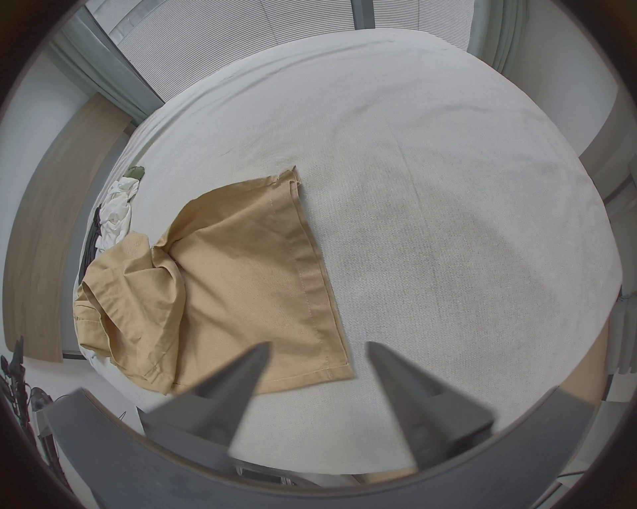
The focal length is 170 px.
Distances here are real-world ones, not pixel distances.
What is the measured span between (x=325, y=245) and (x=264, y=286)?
7.0 cm

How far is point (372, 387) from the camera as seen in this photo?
122 mm

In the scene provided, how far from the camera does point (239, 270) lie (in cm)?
16.7

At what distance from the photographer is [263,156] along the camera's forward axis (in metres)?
0.215

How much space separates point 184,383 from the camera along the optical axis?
0.502 feet

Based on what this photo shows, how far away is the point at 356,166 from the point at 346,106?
0.465 ft

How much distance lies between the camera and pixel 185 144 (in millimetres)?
297

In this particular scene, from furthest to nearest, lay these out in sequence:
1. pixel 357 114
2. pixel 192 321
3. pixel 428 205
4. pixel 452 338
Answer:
pixel 357 114 > pixel 192 321 > pixel 428 205 > pixel 452 338

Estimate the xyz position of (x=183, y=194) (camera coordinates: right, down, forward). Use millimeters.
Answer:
(-233, -105, 241)

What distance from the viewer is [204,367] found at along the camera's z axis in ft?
0.495

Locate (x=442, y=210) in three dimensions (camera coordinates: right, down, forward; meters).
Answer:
(0.123, -0.044, 0.144)

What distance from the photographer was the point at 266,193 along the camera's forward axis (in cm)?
18.7

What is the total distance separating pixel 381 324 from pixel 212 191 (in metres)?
0.228

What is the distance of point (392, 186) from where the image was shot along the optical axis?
161mm

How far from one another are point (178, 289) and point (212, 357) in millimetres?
87

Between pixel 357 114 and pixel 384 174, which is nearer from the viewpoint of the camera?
pixel 384 174

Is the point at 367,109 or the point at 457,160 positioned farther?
the point at 367,109

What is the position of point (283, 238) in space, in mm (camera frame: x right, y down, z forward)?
(-32, -16, 158)

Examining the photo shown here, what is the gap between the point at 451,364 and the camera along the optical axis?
0.365 ft

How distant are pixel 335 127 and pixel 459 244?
21.1 cm

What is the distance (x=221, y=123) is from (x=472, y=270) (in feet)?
1.591

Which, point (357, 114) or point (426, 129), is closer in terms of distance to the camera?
point (426, 129)

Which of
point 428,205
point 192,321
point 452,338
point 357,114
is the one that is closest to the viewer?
point 452,338
